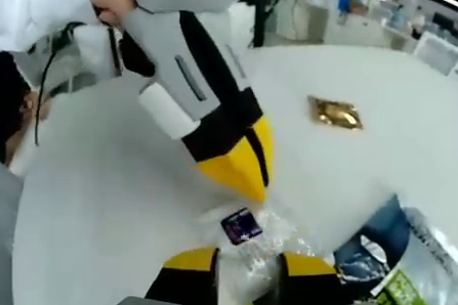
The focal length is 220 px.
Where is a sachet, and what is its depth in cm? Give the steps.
Location: (245, 235)
Opposite edges: (225, 234), (255, 219)
Size in the image = √((255 − 225)² + (234 − 219)²) = 34 px
Actual size ≈ 2.2 cm
Depth = focal length × actual size / size in the image = 220 × 2.2 / 34 = 14.2 cm
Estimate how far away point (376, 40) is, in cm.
186.9
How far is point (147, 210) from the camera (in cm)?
14.0
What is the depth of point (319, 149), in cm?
19.6
